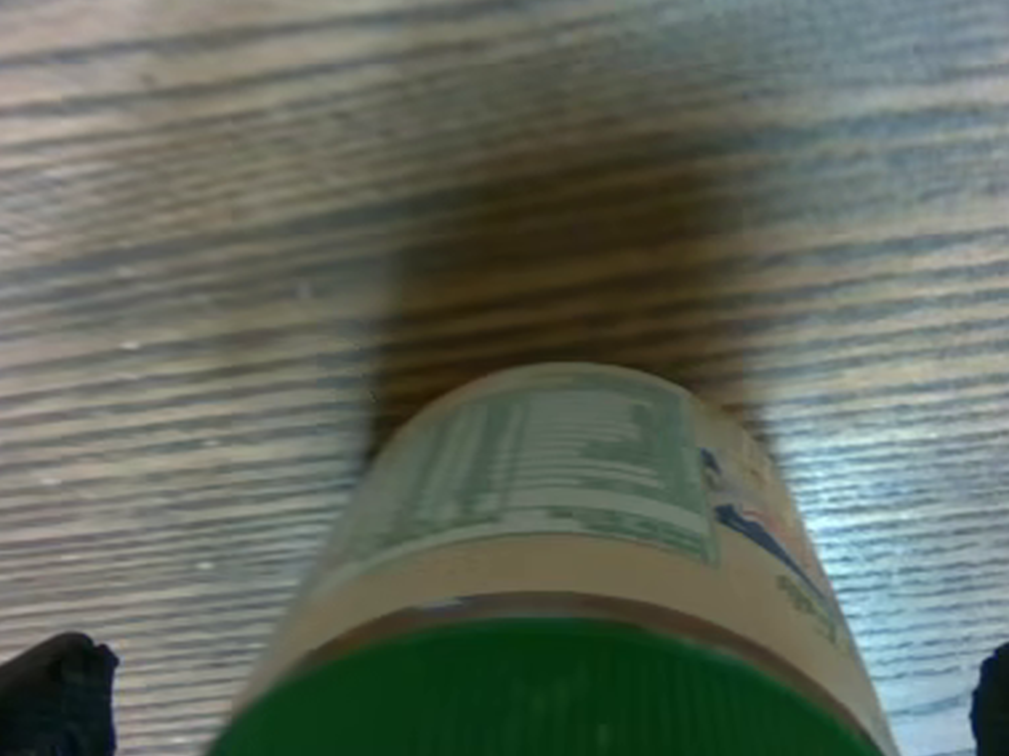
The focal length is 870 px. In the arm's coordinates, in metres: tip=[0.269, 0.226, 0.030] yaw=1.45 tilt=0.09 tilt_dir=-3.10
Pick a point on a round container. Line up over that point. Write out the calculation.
Round container: at (563, 677)
Going straight down, the gripper lands at: (568, 514)
Error right in the picture ≈ 0.000 m
Error up in the picture ≈ 0.024 m (measured parallel to the ground, though from here the point appears below the landing spot)
Picture right, in the arm's axes = (cos(yaw), sin(yaw)) = (cos(1.45), sin(1.45)) = (0.121, 0.993)
Picture up, in the arm's axes = (-sin(yaw), cos(yaw)) = (-0.993, 0.121)
Move = error right × picture right + error up × picture up = 0.000 × (0.121, 0.993) + 0.024 × (-0.993, 0.121) = (-0.024, 0.003) m
Target = tip + move = (0.269, 0.226) + (-0.024, 0.003) = (0.245, 0.229) m
Length of the move = √((-0.024)² + 0.003²) = 0.024 m
Already lined up (within 0.02 m)? 0.024 ≥ 0.02, so no
